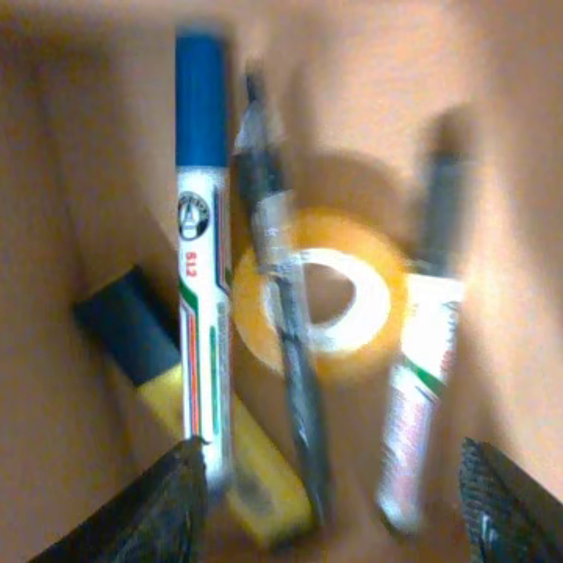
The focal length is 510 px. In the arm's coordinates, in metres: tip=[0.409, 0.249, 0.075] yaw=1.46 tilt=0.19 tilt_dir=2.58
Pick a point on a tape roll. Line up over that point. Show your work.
Tape roll: at (354, 338)
Going straight down, the gripper lands at: (319, 323)
Offset right in the image ≈ 0.011 m
Offset up in the image ≈ -0.004 m
Image right, in the arm's axes = (cos(yaw), sin(yaw)) = (cos(1.46), sin(1.46)) = (0.111, 0.994)
Image up, in the arm's axes = (-sin(yaw), cos(yaw)) = (-0.994, 0.111)
Move = offset right × image right + offset up × image up = 0.011 × (0.111, 0.994) + (-0.004) × (-0.994, 0.111) = (0.005, 0.010) m
Goal = tip + move = (0.409, 0.249) + (0.005, 0.010) = (0.414, 0.259) m
Length of the move = √(0.005² + 0.010²) = 0.011 m
Lined up already (within 0.02 m)? 0.011 < 0.02, so yes
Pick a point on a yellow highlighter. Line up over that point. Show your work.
Yellow highlighter: at (121, 315)
Going straight down, the gripper lands at: (319, 323)
Offset right in the image ≈ -0.061 m
Offset up in the image ≈ 0.008 m
Image right, in the arm's axes = (cos(yaw), sin(yaw)) = (cos(1.46), sin(1.46)) = (0.111, 0.994)
Image up, in the arm's axes = (-sin(yaw), cos(yaw)) = (-0.994, 0.111)
Move = offset right × image right + offset up × image up = -0.061 × (0.111, 0.994) + 0.008 × (-0.994, 0.111) = (-0.015, -0.060) m
Goal = tip + move = (0.409, 0.249) + (-0.015, -0.060) = (0.394, 0.189) m
Length of the move = √((-0.015)² + (-0.060)²) = 0.062 m
Lined up already (within 0.02 m)? 0.062 ≥ 0.02, so no
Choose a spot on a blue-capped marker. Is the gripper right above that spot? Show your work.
Blue-capped marker: at (202, 47)
Going straight down, the gripper lands at: (319, 323)
Offset right in the image ≈ -0.033 m
Offset up in the image ≈ 0.085 m
Image right, in the arm's axes = (cos(yaw), sin(yaw)) = (cos(1.46), sin(1.46)) = (0.111, 0.994)
Image up, in the arm's axes = (-sin(yaw), cos(yaw)) = (-0.994, 0.111)
Move = offset right × image right + offset up × image up = -0.033 × (0.111, 0.994) + 0.085 × (-0.994, 0.111) = (-0.088, -0.023) m
Goal = tip + move = (0.409, 0.249) + (-0.088, -0.023) = (0.321, 0.226) m
Length of the move = √((-0.088)² + (-0.023)²) = 0.091 m
Lined up (within 0.02 m)? 0.091 ≥ 0.02, so no
